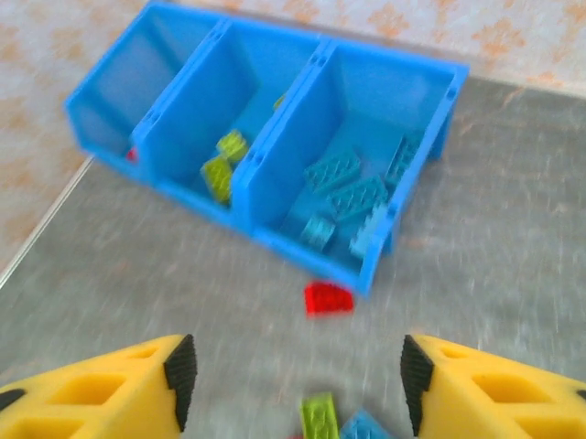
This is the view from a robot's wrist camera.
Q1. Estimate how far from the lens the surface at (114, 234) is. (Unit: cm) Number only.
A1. 50.9

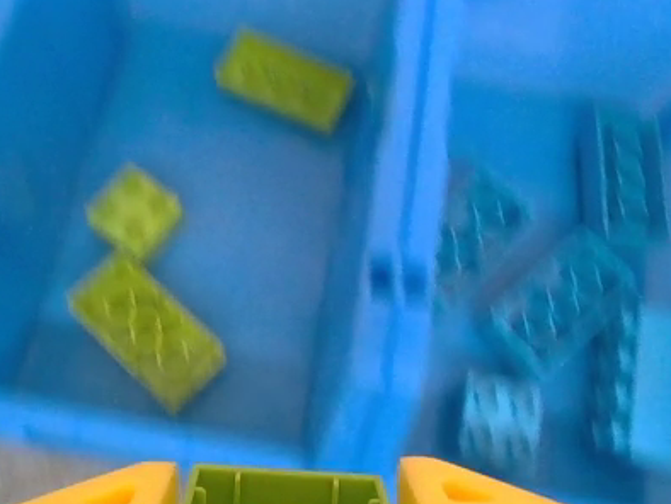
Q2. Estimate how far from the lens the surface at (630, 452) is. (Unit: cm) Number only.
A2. 27.7

